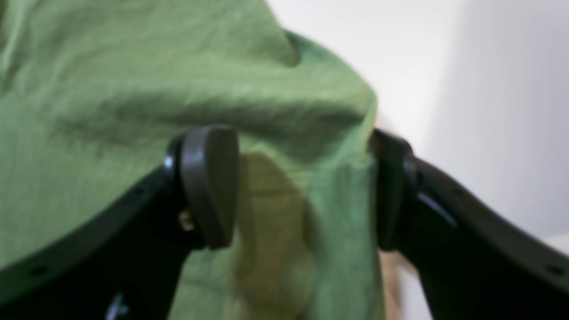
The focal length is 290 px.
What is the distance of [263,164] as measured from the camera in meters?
0.112

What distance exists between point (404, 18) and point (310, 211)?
0.103 meters

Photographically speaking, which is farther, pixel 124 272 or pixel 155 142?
pixel 155 142

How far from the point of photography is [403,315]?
11.8 centimetres

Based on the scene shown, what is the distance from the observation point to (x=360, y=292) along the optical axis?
0.099m

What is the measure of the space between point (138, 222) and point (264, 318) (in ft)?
0.204

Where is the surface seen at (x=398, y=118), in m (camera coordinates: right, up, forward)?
(0.051, 0.019, 0.130)

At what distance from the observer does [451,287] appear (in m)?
0.069

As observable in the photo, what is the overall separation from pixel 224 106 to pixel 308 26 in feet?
0.205

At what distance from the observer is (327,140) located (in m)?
0.109

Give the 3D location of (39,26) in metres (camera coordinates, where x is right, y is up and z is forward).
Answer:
(-0.097, 0.053, 0.123)

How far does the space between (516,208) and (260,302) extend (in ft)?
0.379

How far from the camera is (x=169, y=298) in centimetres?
8.2

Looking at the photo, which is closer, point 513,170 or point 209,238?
point 209,238

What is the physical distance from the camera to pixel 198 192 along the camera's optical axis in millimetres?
79

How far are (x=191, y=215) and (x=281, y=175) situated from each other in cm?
3.9

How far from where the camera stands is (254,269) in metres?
0.107

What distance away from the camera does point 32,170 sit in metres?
0.117

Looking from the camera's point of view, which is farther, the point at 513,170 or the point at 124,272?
the point at 513,170

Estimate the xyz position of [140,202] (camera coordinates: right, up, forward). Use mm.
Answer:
(-36, -11, 75)

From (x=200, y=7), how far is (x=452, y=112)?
0.386 ft
